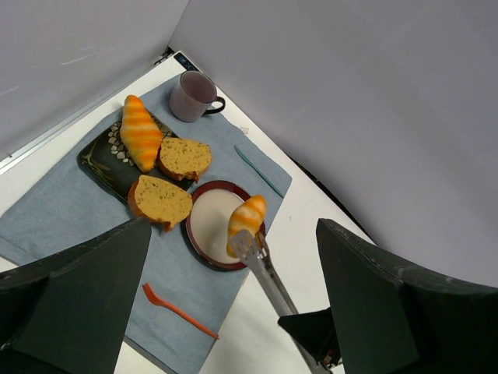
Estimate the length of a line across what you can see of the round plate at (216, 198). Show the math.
Real span ≈ 19.2 cm
Edge pixels: (214, 265), (219, 180)
Apparent span = √((219 − 214)² + (265 − 180)²) = 85 px
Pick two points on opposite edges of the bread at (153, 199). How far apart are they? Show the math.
Real span ≈ 11.6 cm
Edge pixels: (131, 188), (187, 216)
Apparent span = √((187 − 131)² + (216 − 188)²) = 63 px
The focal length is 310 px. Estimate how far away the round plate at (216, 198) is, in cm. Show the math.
Depth = focal length × real span ÷ apparent span = 310 × 19.2 ÷ 85 = 70.0 cm
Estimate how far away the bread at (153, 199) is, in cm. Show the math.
Depth = focal length × real span ÷ apparent span = 310 × 11.6 ÷ 63 = 57.1 cm
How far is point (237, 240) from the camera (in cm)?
55.4
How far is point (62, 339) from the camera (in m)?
0.082
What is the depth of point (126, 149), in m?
0.605
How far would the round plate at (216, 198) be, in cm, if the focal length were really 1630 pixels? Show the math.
Depth = focal length × real span ÷ apparent span = 1630 × 19.2 ÷ 85 = 368.2 cm
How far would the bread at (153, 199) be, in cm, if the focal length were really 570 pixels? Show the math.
Depth = focal length × real span ÷ apparent span = 570 × 11.6 ÷ 63 = 105.0 cm
